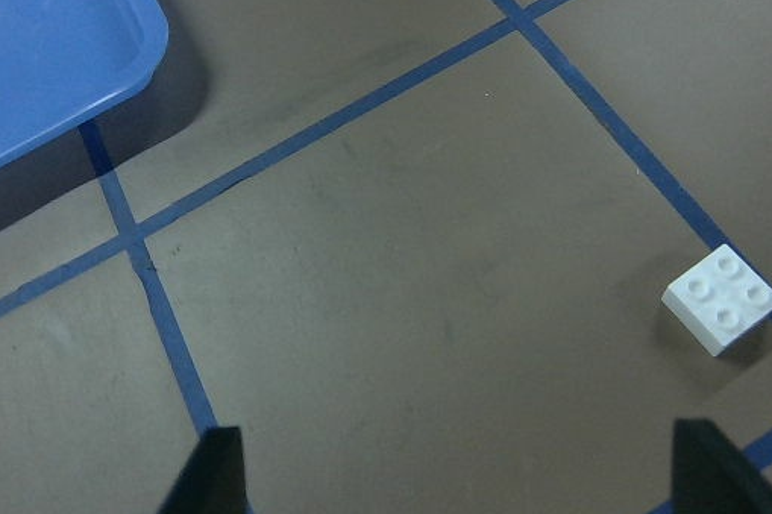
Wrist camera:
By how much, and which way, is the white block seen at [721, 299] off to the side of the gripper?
It comes to 117 mm to the right.
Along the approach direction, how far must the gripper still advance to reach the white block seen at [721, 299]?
The white block seen at [721, 299] is 127 mm ahead.
